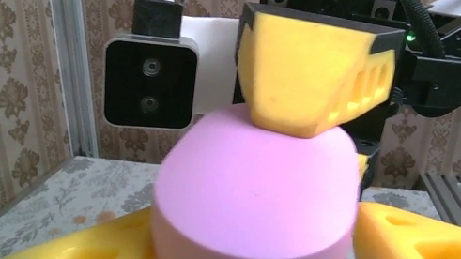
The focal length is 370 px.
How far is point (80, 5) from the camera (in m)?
0.73
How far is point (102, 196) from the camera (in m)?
0.63
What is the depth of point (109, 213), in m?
0.59
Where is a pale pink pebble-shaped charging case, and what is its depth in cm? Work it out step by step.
Position in the image: (254, 206)
Endpoints: (153, 207), (356, 207)
Apparent span = 356 − 153 = 203 px
Physical span ≈ 3.7 cm
Depth = focal length × physical span / apparent span = 370 × 3.7 / 203 = 6.7 cm
